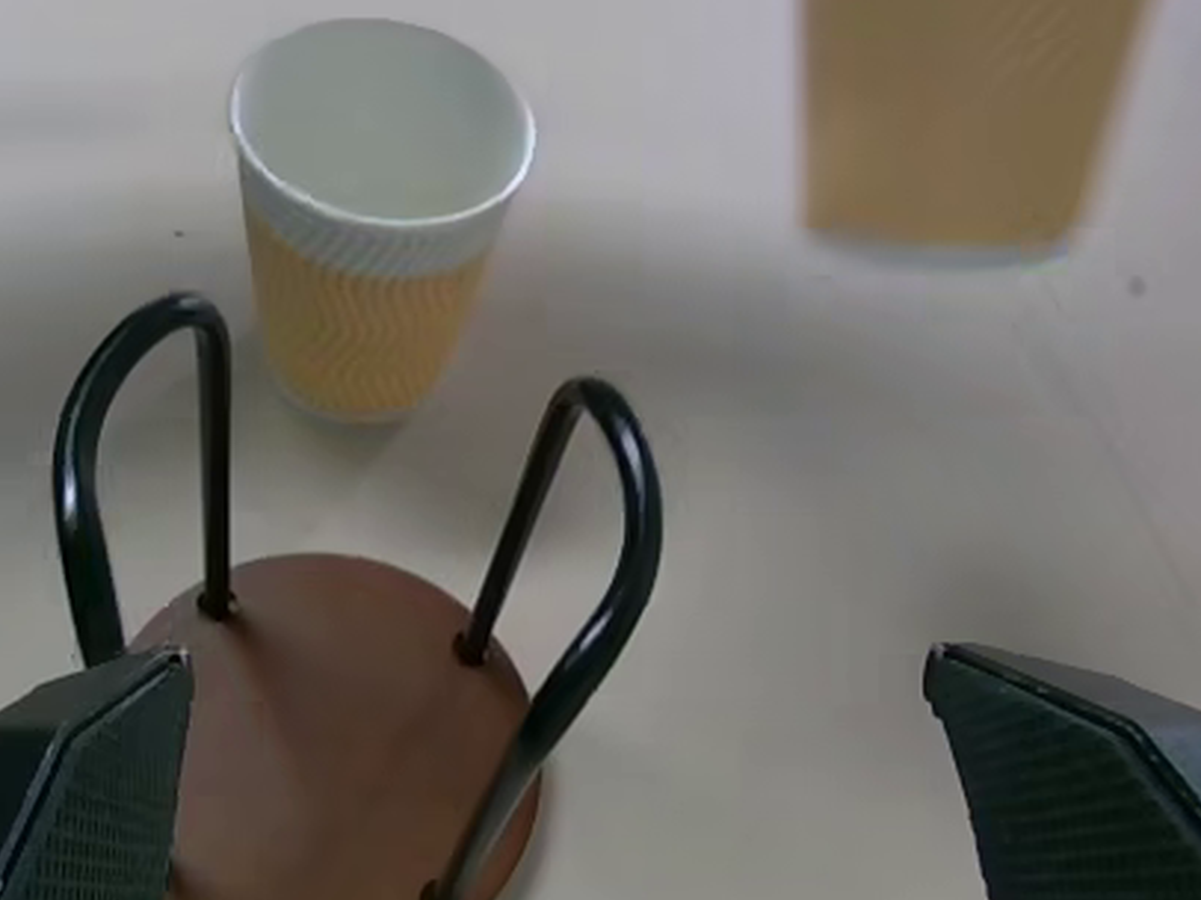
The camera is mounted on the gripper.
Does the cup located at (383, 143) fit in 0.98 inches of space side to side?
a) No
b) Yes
a)
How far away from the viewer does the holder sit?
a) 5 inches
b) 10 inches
b)
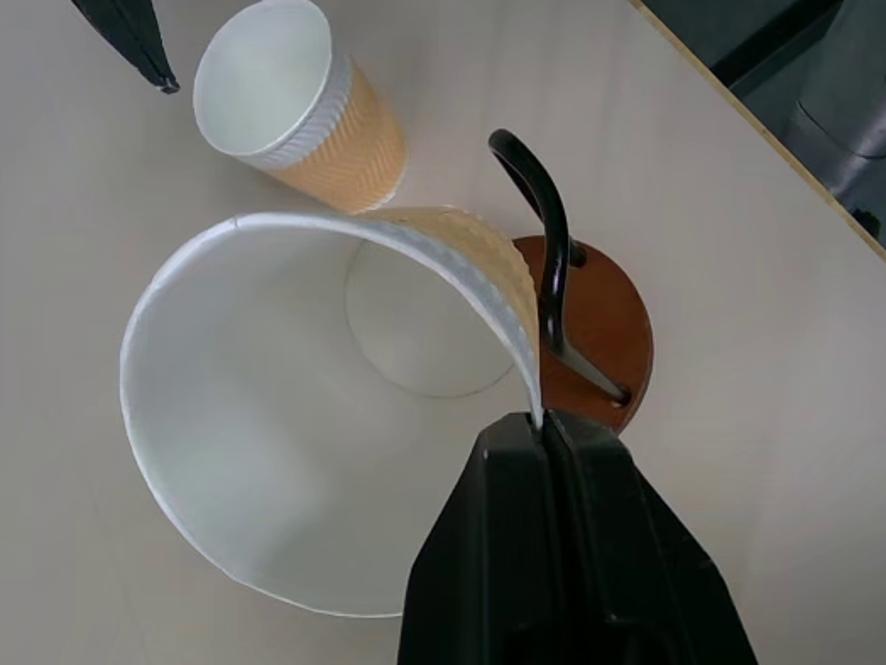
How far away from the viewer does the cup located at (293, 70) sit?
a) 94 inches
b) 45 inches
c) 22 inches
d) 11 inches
d)
